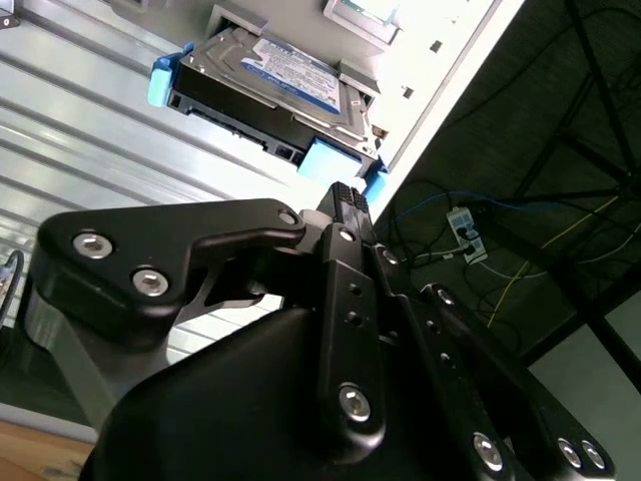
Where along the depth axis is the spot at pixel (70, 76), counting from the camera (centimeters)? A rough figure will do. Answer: 32
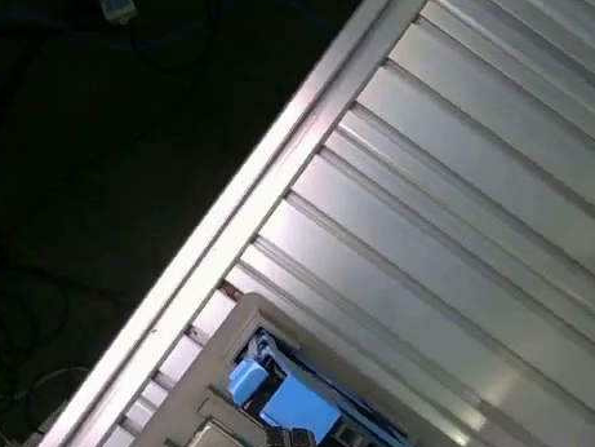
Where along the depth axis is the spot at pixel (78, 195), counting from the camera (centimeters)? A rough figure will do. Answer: 117
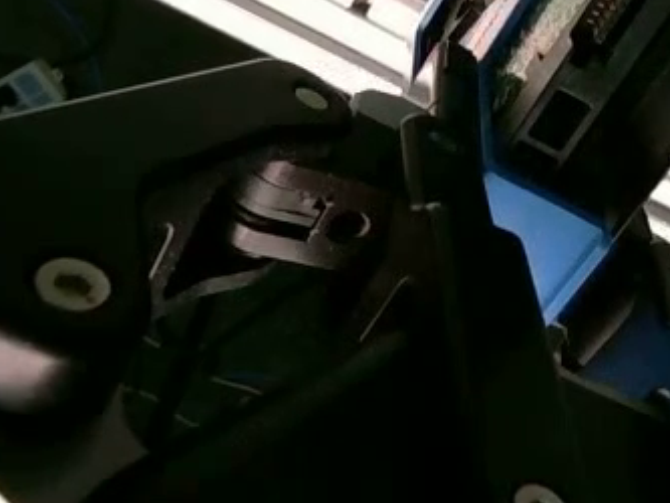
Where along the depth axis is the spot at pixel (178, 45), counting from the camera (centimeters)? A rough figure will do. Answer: 125
